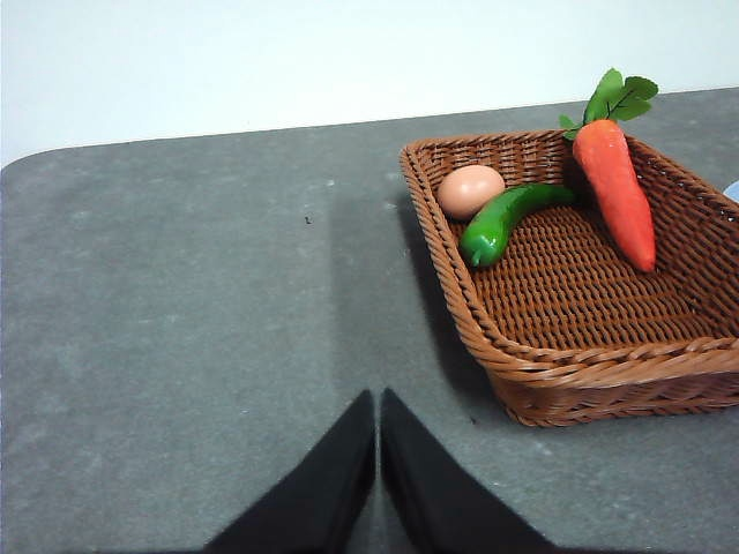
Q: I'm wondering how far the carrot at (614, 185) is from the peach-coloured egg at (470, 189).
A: About 10.5 cm
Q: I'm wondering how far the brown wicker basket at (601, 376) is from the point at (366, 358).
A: About 14.3 cm
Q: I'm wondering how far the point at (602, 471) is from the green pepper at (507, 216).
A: About 19.3 cm
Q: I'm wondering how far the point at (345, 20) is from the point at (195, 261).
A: About 39.9 cm
